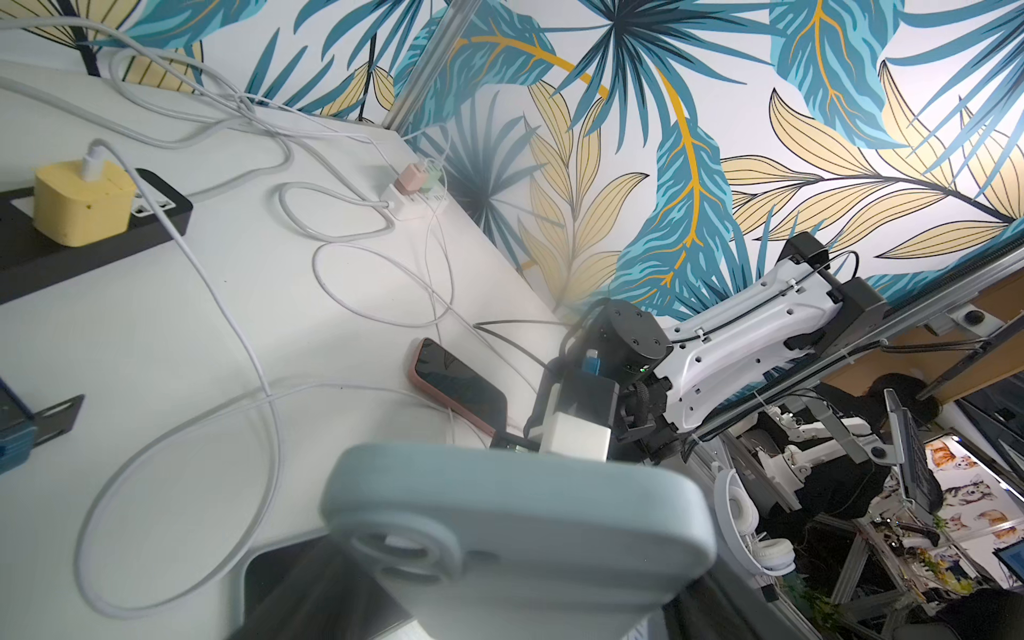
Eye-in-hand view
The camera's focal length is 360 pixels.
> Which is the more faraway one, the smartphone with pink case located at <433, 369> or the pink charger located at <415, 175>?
the pink charger
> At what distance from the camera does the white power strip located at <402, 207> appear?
0.608 meters
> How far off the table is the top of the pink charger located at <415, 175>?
0.078 meters
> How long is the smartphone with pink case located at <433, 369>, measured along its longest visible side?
0.150 meters
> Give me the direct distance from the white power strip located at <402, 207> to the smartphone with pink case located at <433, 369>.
0.299 meters
